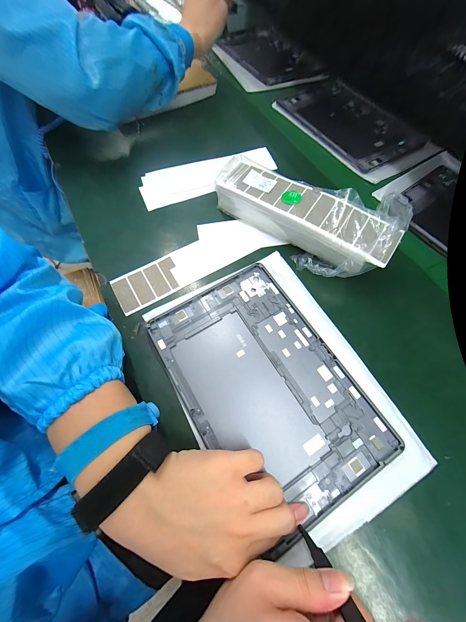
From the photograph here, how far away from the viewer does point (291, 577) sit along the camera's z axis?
0.16 meters

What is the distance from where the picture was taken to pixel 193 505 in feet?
0.55

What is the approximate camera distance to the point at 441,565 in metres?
0.21

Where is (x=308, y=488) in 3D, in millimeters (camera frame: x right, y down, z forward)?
(71, 166, 229)

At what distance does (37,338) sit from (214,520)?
191 mm

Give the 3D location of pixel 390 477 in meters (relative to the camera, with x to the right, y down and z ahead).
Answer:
(0.149, 0.157, 0.231)

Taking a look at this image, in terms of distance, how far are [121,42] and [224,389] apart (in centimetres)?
47.3

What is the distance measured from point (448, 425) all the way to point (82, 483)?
340 millimetres

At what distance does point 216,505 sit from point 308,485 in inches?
4.12

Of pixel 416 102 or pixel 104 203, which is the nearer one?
pixel 104 203

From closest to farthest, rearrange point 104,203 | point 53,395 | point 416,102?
point 53,395
point 104,203
point 416,102

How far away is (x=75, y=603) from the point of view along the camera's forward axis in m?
0.26

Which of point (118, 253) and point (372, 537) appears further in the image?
point (118, 253)

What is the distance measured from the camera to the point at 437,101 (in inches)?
18.31

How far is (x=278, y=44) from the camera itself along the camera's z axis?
60.3 centimetres

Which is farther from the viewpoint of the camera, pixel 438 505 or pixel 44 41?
pixel 44 41

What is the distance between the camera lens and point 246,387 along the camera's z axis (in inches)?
10.62

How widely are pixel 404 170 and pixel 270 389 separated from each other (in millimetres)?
436

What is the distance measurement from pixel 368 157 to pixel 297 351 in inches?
15.15

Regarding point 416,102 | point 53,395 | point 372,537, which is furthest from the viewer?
point 416,102

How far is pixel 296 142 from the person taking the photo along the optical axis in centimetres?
44.7

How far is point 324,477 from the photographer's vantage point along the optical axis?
233 mm

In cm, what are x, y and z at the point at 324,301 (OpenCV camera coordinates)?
(11.7, -1.2, 31.4)
